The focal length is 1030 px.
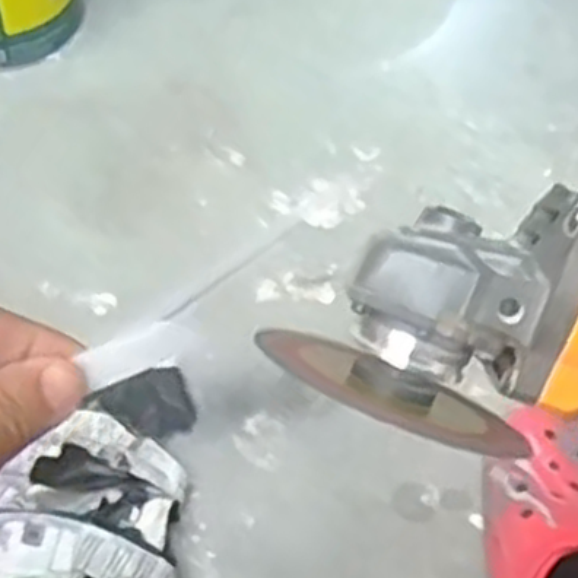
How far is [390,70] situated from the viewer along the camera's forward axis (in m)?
1.028

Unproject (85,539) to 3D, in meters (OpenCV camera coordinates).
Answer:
(-0.139, 0.171, 0.704)

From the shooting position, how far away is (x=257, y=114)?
98.2cm

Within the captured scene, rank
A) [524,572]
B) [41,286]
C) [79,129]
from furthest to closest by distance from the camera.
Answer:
[79,129] → [41,286] → [524,572]

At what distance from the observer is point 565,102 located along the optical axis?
3.331 feet

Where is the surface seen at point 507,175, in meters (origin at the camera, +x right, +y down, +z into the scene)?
(0.198, -0.104, 0.951)

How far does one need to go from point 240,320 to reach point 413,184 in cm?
21.5

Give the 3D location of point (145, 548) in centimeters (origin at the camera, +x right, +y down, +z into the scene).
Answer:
(-10.0, 17.9, 71.7)

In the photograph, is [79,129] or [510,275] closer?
[510,275]

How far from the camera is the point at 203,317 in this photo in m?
0.857

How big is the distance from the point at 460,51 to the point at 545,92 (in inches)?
3.71

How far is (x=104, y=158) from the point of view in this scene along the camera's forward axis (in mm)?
953

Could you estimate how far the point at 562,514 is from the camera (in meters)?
0.708

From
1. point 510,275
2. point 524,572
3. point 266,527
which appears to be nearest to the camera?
point 510,275

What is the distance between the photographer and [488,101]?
1.015 metres

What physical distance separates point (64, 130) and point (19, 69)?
0.315 ft

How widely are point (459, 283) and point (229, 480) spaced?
49.6 centimetres

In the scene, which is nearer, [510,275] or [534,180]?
[510,275]

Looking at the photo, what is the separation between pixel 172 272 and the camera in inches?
34.93

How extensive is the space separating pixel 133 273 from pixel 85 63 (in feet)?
0.856

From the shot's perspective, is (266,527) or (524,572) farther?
(266,527)

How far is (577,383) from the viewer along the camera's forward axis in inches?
12.82

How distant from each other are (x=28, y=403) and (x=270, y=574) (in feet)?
1.628
